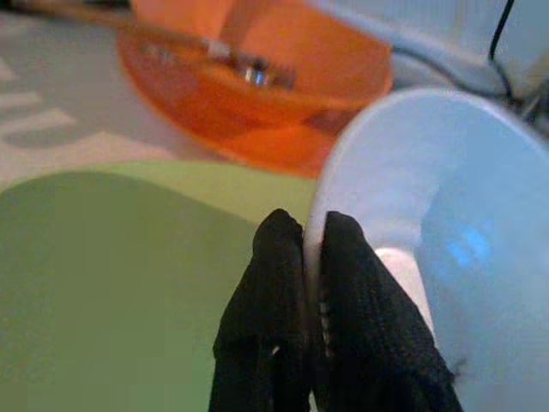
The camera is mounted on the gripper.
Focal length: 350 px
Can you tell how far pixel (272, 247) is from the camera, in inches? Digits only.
2.9

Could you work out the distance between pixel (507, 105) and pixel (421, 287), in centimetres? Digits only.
41.6

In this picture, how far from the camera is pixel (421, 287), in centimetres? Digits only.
16.1

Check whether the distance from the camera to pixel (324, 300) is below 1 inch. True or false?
false

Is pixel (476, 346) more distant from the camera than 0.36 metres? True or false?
false

